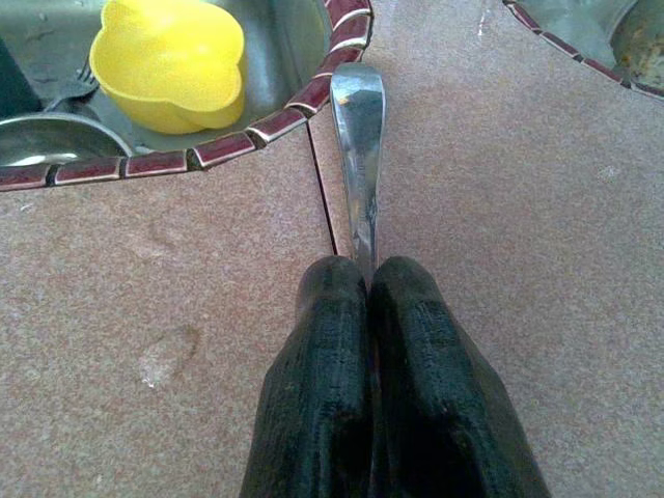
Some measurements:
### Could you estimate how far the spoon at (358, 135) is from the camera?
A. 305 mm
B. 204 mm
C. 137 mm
C.

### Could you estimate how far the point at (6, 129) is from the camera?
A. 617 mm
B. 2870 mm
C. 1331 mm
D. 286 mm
D.

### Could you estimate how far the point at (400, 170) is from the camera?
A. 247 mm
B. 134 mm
B.

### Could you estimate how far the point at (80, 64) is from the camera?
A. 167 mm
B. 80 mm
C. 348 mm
C.

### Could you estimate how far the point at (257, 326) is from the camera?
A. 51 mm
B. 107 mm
B.

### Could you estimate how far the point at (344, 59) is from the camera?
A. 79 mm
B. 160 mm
B.

